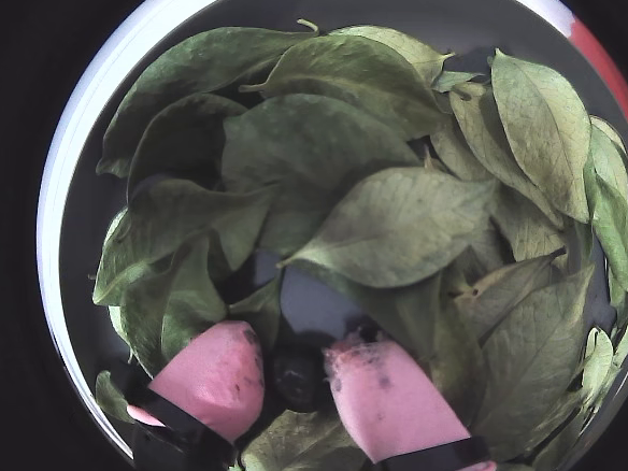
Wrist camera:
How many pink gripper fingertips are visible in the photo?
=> Two fingertips
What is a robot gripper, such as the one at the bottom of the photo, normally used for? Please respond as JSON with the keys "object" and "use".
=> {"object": "robot gripper", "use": "grasping and moving objects"}
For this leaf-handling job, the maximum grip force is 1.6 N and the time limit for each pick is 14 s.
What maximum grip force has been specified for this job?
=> The maximum grip force specified is 1.6 N.
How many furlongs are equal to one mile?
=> Eight furlongs
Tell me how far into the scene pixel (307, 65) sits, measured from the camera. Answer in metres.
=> 0.114
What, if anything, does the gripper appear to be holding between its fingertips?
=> The gripper does not appear to be holding anything between its fingertips.
